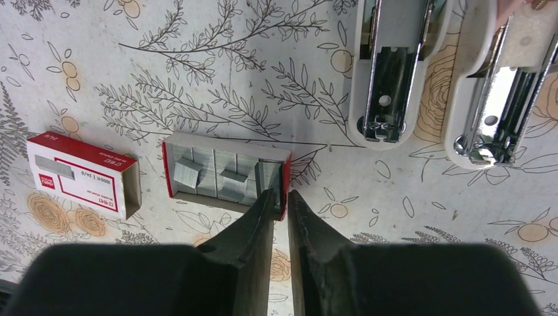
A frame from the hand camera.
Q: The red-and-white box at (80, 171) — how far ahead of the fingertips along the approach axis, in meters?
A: 0.023 m
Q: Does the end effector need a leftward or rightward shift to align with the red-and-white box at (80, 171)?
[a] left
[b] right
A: [a] left
